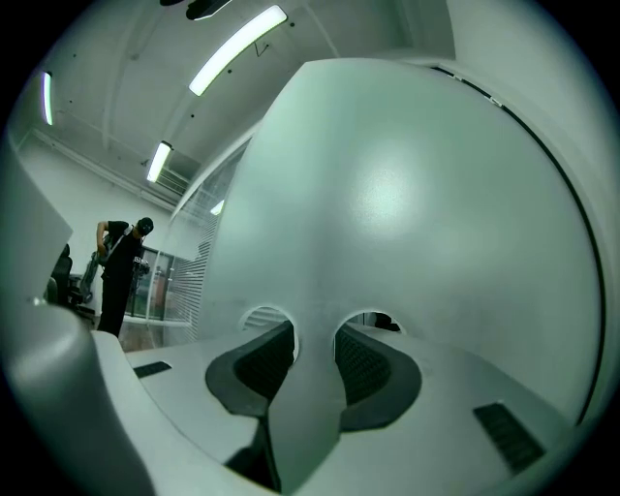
[request] What's the as-the-crow-flies distance from the surface at (x=180, y=195) to the surface at (x=199, y=165)? Spell it out.
[reply] ninety centimetres
[request] In terms of depth, which comes first from the camera: the surface at (x=180, y=195) or the surface at (x=230, y=156)?
[reply] the surface at (x=230, y=156)
[request] Quick one: depth of the surface at (x=199, y=165)? Spell it out.
[reply] two hundred fifty-eight centimetres
[request] How far is the surface at (x=230, y=123) away from the surface at (x=182, y=184)? Spell it out.
[reply] one hundred eighty-two centimetres
[request] Compared with the surface at (x=230, y=123), is the surface at (x=182, y=184) closer to the camera? True or false?
[reply] false
